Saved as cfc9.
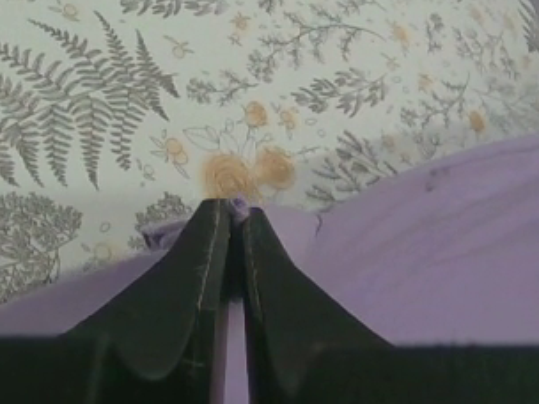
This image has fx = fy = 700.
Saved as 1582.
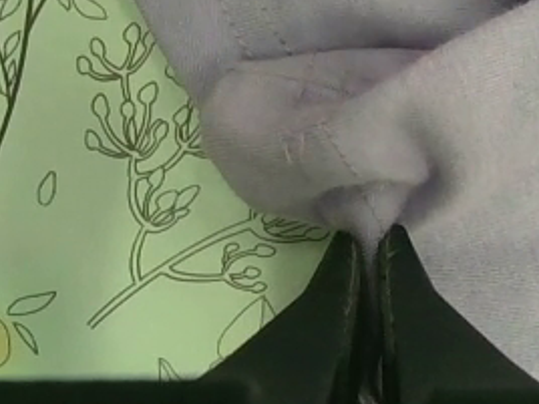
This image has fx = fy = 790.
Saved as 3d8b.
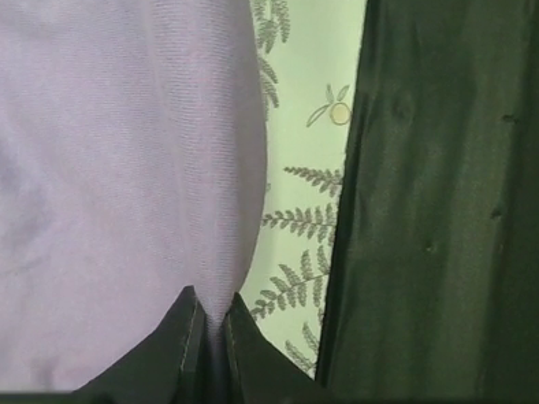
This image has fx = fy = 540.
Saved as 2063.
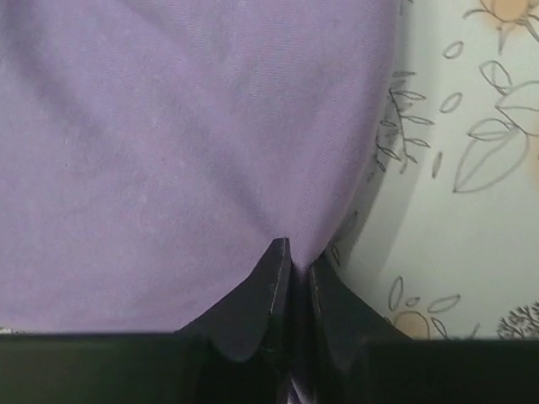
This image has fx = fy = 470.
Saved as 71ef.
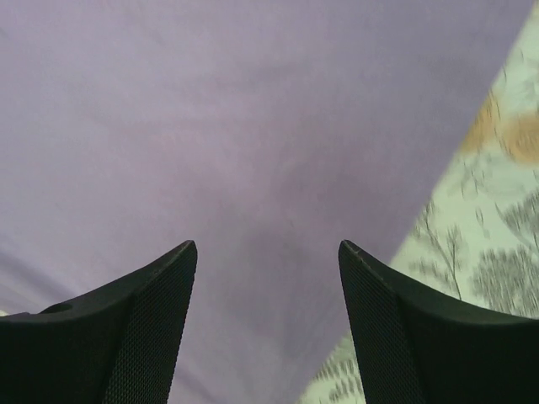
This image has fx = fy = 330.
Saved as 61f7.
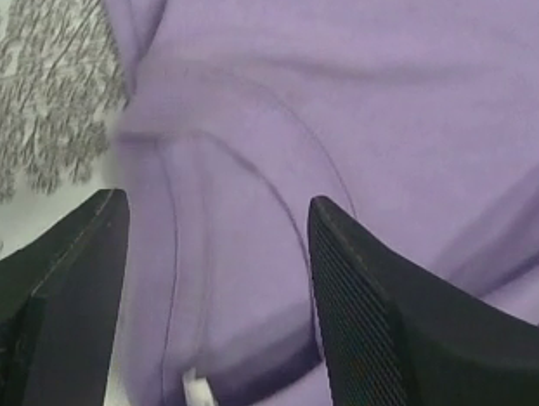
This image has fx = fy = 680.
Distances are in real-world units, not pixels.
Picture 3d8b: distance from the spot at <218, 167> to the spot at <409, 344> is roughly 12.1 cm
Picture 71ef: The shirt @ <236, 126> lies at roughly 21.4 cm from the camera.
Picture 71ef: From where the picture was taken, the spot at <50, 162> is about 24.4 cm away.
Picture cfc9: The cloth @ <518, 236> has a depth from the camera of 57.9 cm.
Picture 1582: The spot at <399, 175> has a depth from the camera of 13.7 cm.
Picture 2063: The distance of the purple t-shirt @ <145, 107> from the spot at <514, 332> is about 13.6 cm.
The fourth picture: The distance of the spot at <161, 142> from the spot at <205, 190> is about 2.2 cm.
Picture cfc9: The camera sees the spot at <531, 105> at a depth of 69.1 cm.
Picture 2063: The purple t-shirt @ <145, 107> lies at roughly 15.9 cm from the camera.
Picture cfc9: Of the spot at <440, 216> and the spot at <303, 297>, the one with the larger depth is the spot at <440, 216>.
